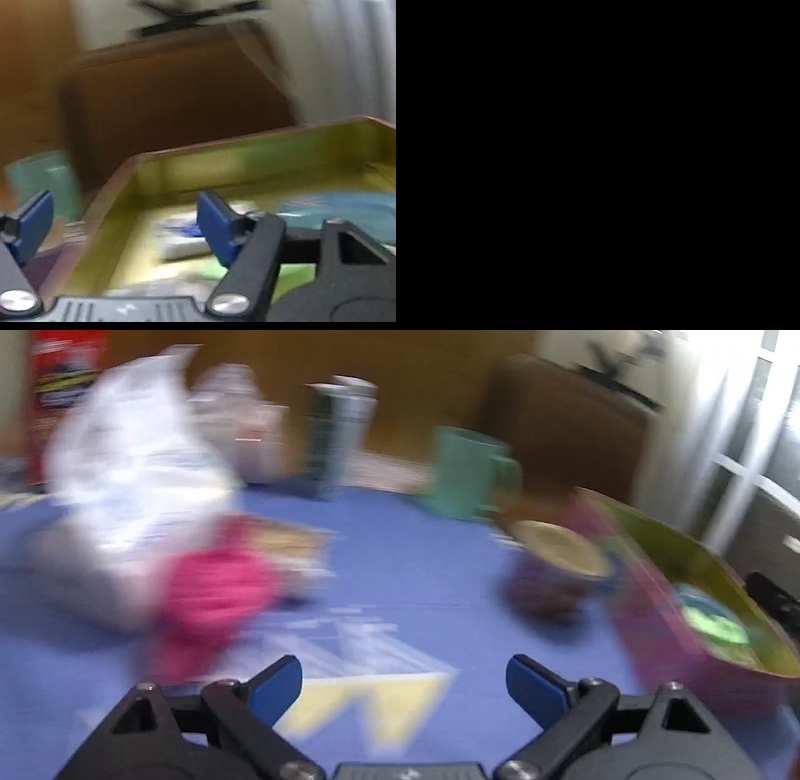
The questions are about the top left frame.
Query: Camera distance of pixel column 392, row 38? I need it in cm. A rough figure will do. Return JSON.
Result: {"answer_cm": 45}
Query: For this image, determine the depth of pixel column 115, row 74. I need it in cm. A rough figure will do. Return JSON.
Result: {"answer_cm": 53}
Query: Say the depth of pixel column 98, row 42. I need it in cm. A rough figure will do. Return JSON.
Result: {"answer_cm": 54}
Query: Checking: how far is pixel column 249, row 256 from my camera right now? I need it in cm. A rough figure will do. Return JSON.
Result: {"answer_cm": 8}
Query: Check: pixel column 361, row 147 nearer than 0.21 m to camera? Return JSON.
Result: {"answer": false}
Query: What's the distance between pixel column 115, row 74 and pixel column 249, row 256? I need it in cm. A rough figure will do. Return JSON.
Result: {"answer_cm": 50}
